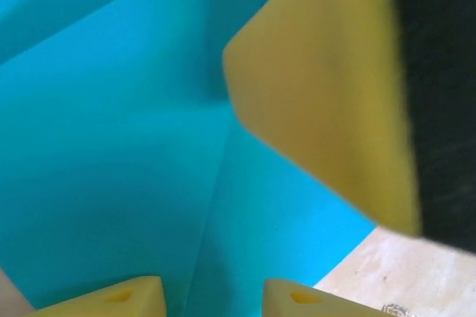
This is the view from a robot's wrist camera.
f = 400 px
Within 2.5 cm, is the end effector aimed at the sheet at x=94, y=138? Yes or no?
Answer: No.
